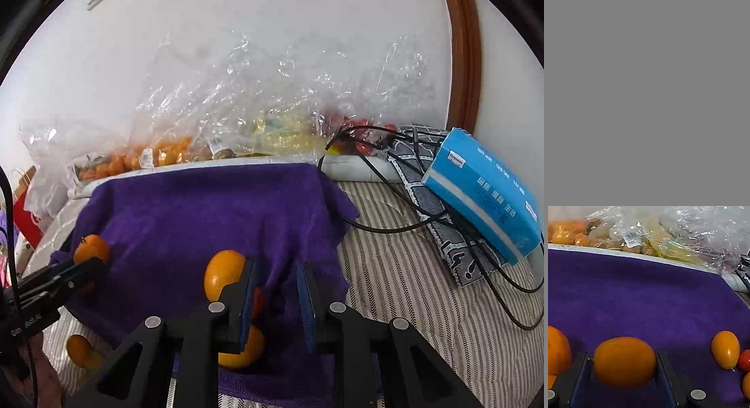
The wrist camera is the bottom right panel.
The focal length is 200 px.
> For a 2 centimeters opening, is the oval orange fruit at (x=624, y=361) narrow enough? Return JSON.
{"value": false}
> Which object, the small red fruit at (x=748, y=360) or the purple towel at (x=593, y=294), has more distance to the camera? Return JSON.
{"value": "purple towel"}
